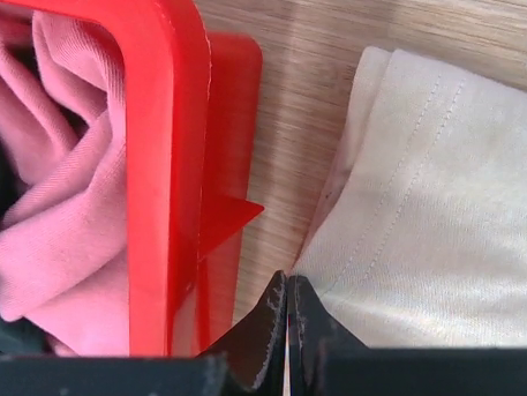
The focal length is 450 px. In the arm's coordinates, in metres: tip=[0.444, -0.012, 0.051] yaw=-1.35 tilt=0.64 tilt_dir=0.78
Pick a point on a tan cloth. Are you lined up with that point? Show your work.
Tan cloth: at (498, 217)
Spot straight below the gripper: (315, 256)
Gap right in the image ≈ 0.061 m
Gap up in the image ≈ 0.022 m
Image right, in the arm's axes = (cos(yaw), sin(yaw)) = (cos(-1.35), sin(-1.35)) = (0.219, -0.976)
Image up, in the arm's axes = (-sin(yaw), cos(yaw)) = (0.976, 0.219)
Move = gap right × image right + gap up × image up = 0.061 × (0.219, -0.976) + 0.022 × (0.976, 0.219) = (0.035, -0.055) m
New position = tip + move = (0.444, -0.012) + (0.035, -0.055) = (0.479, -0.067) m
Length of the move = √(0.035² + (-0.055)²) = 0.065 m
Lined up (within 0.02 m)? 0.065 ≥ 0.02, so no
